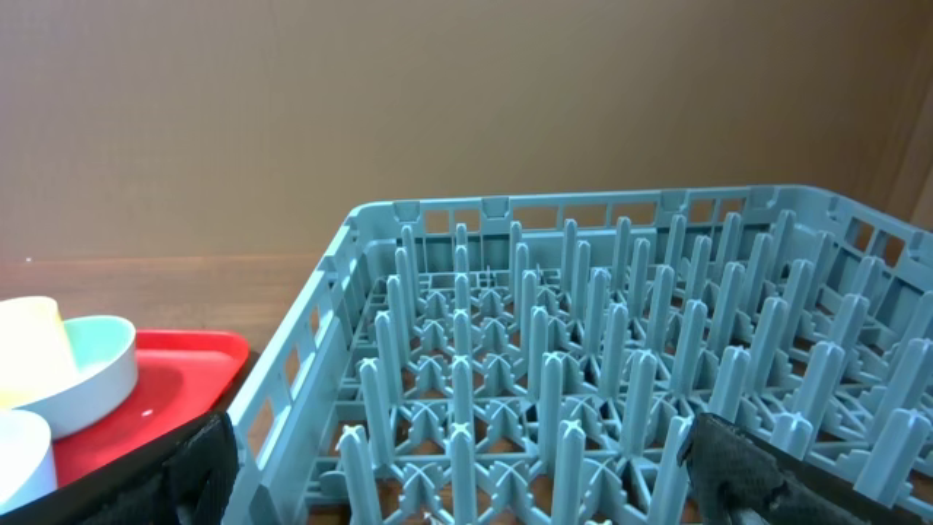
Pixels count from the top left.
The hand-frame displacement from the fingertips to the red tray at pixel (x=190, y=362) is 9.8 in left, 7.4 in down and 10.8 in forward.
